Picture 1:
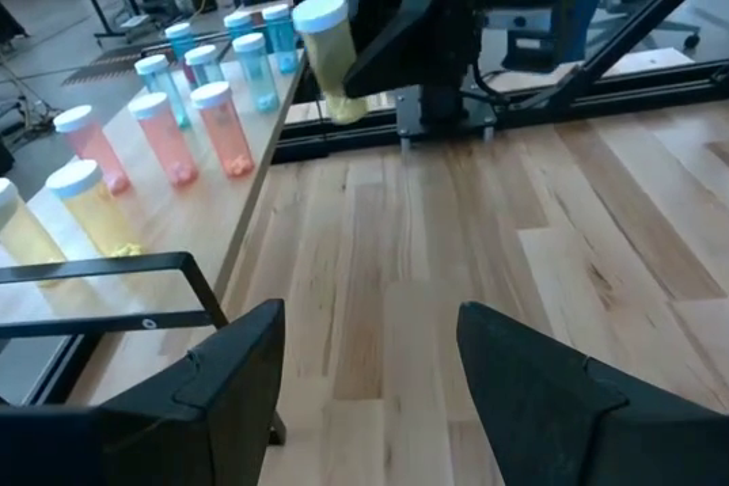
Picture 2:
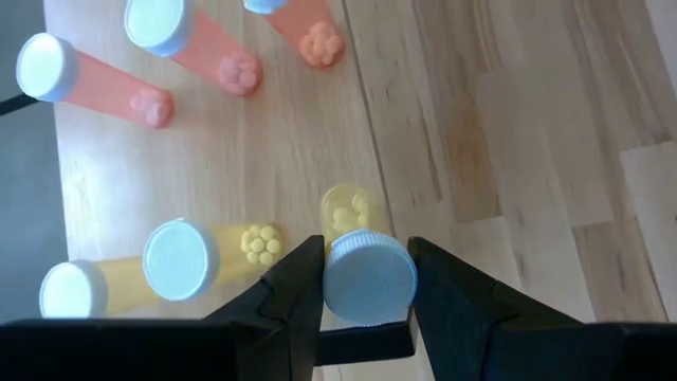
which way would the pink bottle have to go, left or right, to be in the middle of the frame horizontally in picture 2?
Right
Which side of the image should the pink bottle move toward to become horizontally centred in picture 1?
Right
